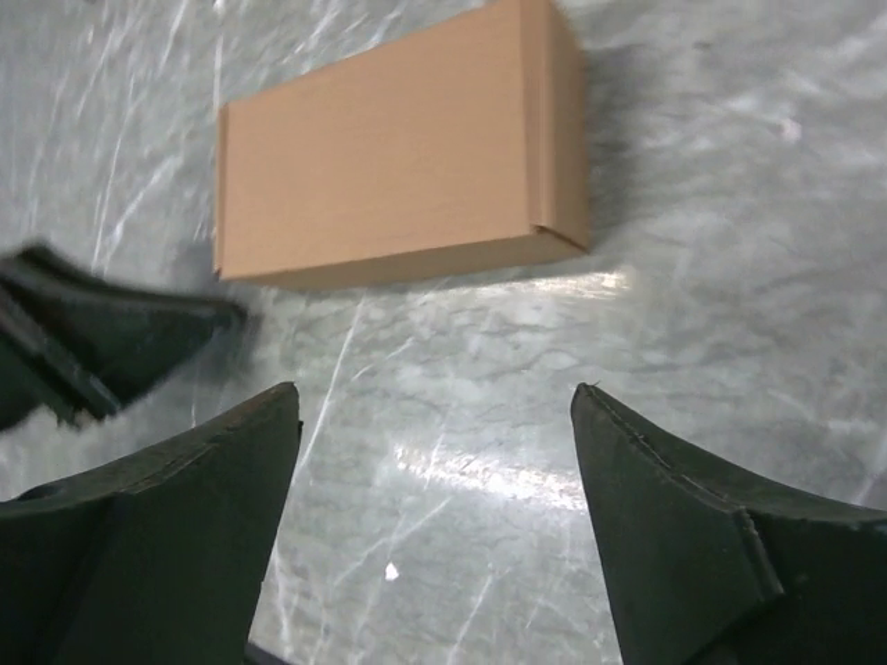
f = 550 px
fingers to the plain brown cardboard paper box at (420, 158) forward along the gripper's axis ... 4 in
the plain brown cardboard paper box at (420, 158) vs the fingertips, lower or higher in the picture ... higher
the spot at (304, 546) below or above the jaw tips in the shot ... below
